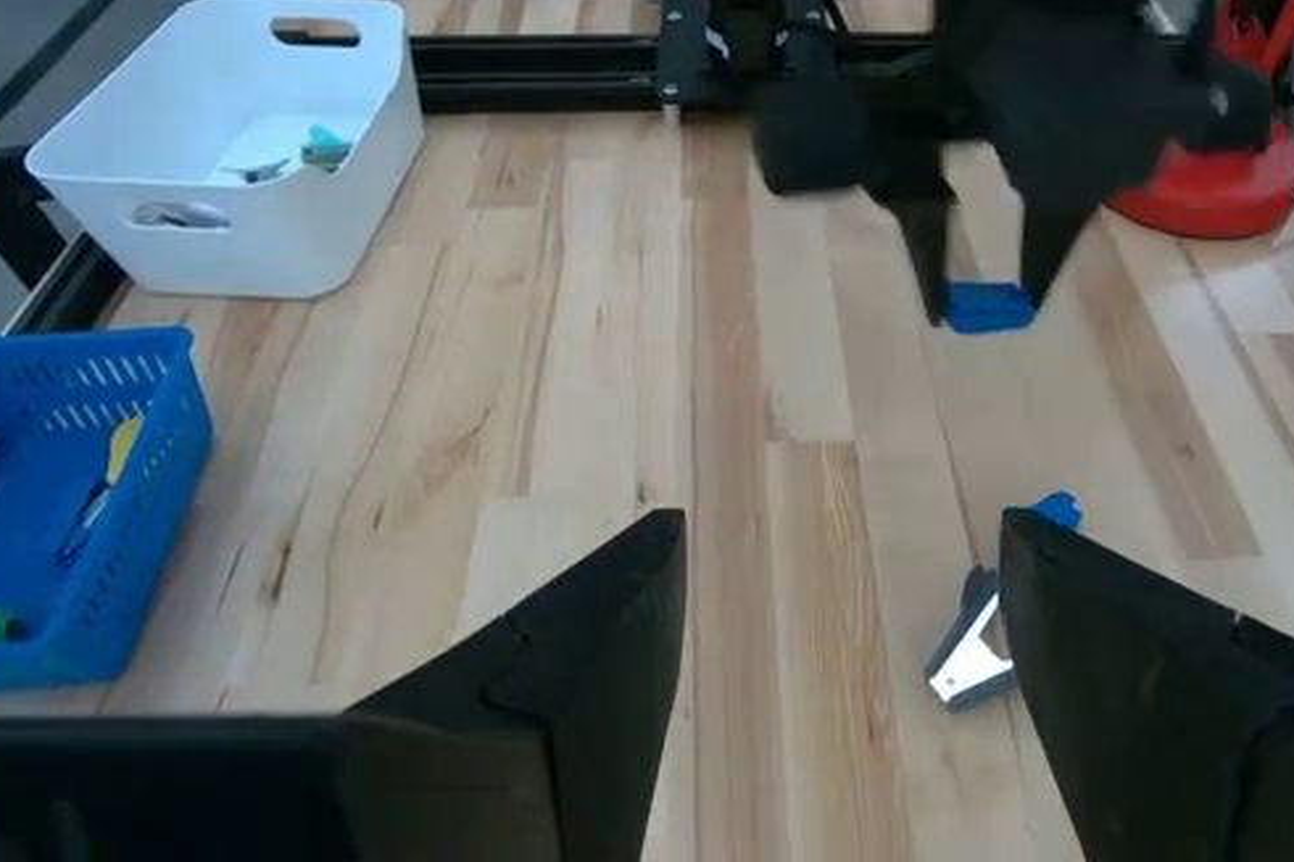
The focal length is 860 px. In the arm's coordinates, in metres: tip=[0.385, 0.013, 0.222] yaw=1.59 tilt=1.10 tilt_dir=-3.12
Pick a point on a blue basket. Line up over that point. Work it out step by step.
Blue basket: pixel (30, 399)
Where the gripper would land: below the picture
Offset right in the picture ≈ -0.348 m
Offset up in the picture ≈ 0.201 m
Picture right, in the arm's axes = (cos(yaw), sin(yaw)) = (cos(1.59), sin(1.59)) = (-0.019, 1.000)
Picture up, in the arm's axes = (-sin(yaw), cos(yaw)) = (-1.000, -0.019)
Move = offset right × picture right + offset up × picture up = -0.348 × (-0.019, 1.000) + 0.201 × (-1.000, -0.019) = (-0.194, -0.352) m
New position = tip + move = (0.385, 0.013) + (-0.194, -0.352) = (0.191, -0.339) m
Length of the move = √((-0.194)² + (-0.352)²) = 0.402 m
Already lined up (within 0.02 m)? 0.402 ≥ 0.02, so no
